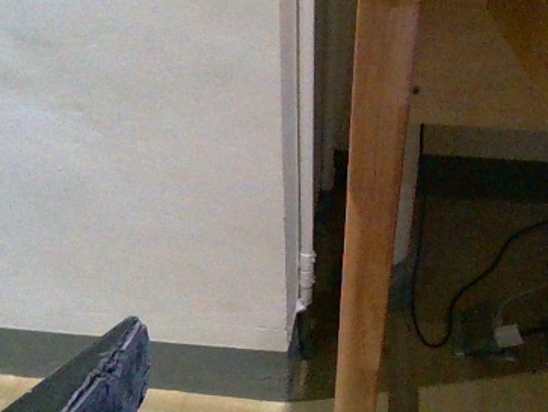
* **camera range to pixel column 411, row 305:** 1212 mm.
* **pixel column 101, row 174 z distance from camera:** 806 mm.
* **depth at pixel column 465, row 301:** 1218 mm.
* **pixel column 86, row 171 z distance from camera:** 807 mm.
